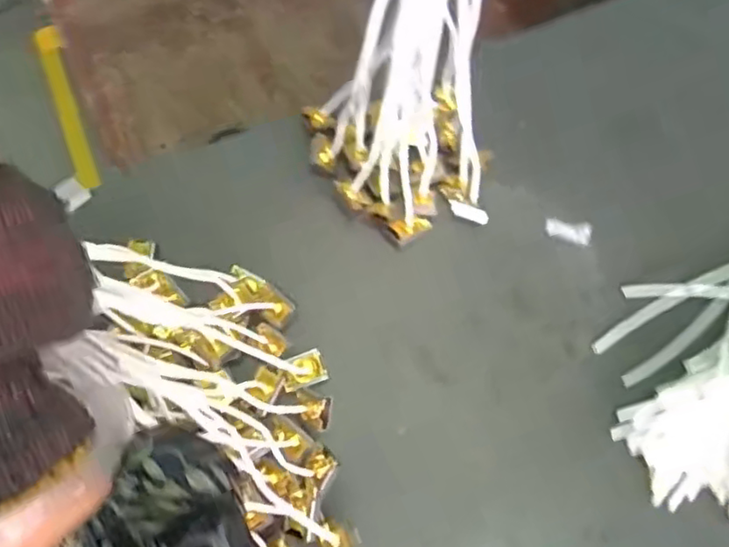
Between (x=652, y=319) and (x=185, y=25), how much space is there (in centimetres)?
138.7

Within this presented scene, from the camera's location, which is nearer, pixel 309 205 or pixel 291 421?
pixel 291 421

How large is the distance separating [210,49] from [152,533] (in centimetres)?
150.8

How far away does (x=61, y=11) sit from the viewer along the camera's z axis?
1529mm

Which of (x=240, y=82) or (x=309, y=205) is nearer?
(x=309, y=205)

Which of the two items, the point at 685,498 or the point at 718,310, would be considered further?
the point at 718,310

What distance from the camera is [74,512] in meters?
0.190

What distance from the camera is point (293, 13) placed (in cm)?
153.9

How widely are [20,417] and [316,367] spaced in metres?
0.327

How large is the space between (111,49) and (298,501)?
1.451 meters

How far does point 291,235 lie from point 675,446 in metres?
0.385

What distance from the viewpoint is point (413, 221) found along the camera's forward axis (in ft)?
1.939

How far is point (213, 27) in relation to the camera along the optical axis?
153.3 cm

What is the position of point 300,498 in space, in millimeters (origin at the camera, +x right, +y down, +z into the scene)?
(-46, 163, 454)

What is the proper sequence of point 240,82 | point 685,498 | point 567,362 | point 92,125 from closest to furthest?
point 685,498 < point 567,362 < point 92,125 < point 240,82

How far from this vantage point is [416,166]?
0.609 meters

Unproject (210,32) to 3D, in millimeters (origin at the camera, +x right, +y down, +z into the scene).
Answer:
(-375, -586, 1523)

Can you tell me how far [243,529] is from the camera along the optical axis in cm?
20.9

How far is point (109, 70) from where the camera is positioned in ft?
4.883

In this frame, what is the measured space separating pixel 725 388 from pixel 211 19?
1.450 metres

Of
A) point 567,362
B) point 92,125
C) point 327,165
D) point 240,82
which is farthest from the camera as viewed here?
point 240,82

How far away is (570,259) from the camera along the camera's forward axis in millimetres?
580

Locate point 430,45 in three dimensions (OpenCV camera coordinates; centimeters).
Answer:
(5.2, -18.0, 49.2)
